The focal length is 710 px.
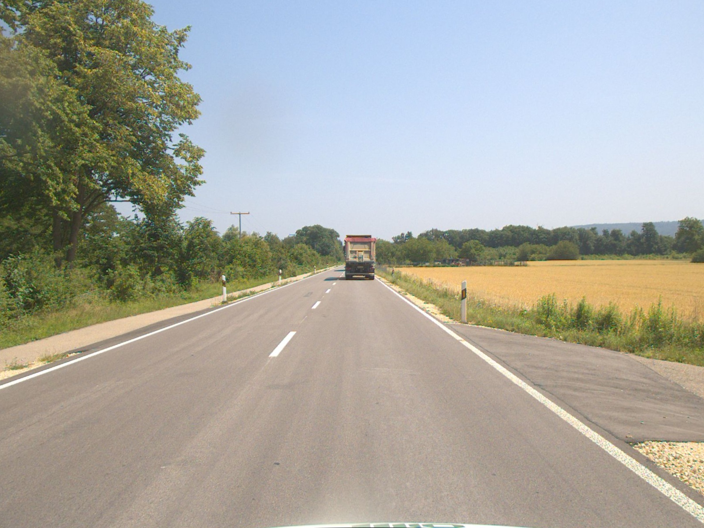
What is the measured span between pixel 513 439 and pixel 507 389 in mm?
2460

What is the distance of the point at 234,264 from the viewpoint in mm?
57850

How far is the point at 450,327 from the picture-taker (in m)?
16.8

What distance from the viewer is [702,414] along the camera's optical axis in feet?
28.0

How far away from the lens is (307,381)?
9197 millimetres

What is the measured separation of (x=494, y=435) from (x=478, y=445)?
385mm

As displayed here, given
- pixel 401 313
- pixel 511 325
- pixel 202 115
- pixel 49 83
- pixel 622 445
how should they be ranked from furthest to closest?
1. pixel 202 115
2. pixel 49 83
3. pixel 401 313
4. pixel 511 325
5. pixel 622 445

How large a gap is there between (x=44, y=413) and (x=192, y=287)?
110 feet

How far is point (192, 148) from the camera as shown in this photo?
37.4 m

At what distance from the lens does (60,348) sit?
15783 millimetres

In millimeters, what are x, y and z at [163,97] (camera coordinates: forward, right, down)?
(36278, -9588, -8050)

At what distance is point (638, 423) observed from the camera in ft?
22.7

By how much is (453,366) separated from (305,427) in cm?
425

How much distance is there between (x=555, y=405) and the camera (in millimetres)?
7618

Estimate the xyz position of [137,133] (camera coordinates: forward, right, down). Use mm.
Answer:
(34691, -10369, -6045)

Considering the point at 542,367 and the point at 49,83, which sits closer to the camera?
the point at 542,367

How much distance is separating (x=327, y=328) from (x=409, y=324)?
2174 mm

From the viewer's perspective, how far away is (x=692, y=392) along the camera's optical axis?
10026 mm

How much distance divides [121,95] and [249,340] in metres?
20.6

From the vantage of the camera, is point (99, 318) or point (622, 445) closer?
point (622, 445)

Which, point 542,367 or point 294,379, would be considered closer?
point 294,379

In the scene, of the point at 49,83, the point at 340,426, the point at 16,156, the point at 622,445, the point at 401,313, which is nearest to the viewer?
the point at 622,445

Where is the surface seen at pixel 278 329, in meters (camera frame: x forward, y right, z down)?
(15.97, -1.65, 1.41)
